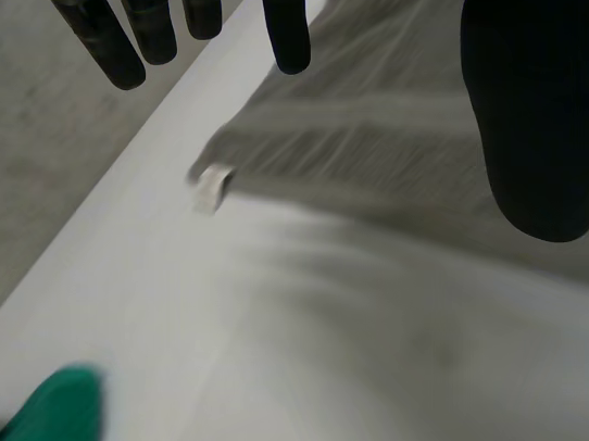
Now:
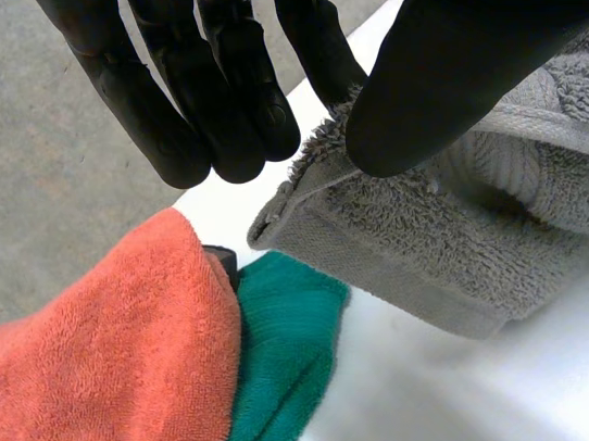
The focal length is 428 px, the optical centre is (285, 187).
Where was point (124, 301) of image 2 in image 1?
out of view
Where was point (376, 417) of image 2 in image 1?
out of view
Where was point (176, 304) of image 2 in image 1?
out of view
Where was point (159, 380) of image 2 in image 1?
out of view
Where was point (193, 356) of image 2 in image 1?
out of view
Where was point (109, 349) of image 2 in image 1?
out of view
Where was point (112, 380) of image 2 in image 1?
out of view
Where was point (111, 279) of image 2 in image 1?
out of view
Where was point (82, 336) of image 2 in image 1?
out of view
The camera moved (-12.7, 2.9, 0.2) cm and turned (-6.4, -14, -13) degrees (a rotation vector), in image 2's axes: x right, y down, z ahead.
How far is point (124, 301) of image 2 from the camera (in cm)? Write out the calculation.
Same point in image 1: out of view, so can't triangulate
Estimated depth ≈ 27.3 cm
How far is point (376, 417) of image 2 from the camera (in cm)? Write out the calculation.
Same point in image 1: out of view, so can't triangulate
Estimated depth ≈ 24.0 cm
